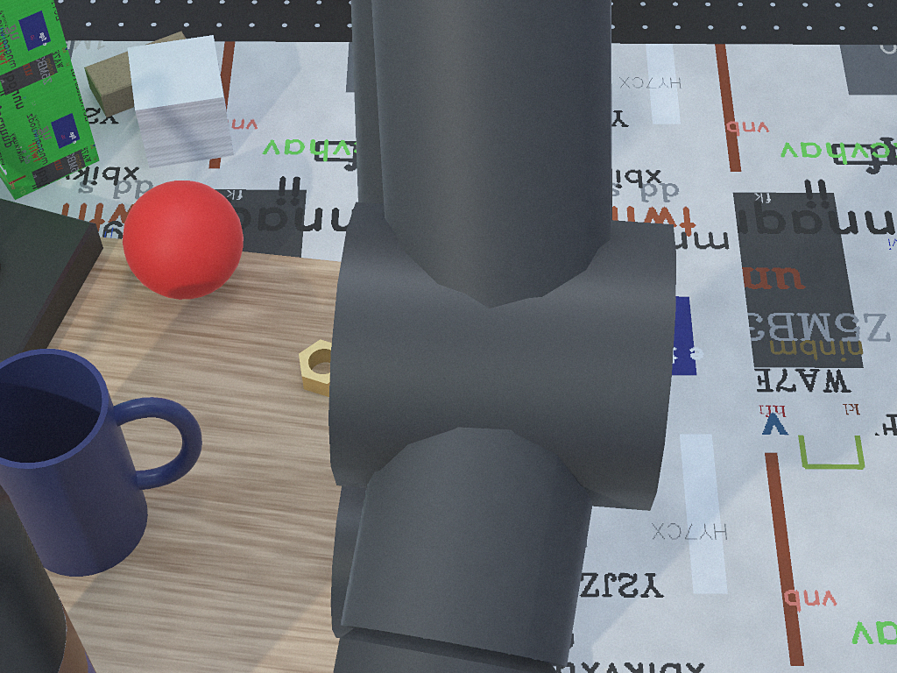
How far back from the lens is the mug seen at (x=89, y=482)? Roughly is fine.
Approximately 0.72 m
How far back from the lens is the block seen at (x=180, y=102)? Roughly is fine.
Approximately 0.90 m
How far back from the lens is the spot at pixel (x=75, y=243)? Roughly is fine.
Approximately 0.87 m
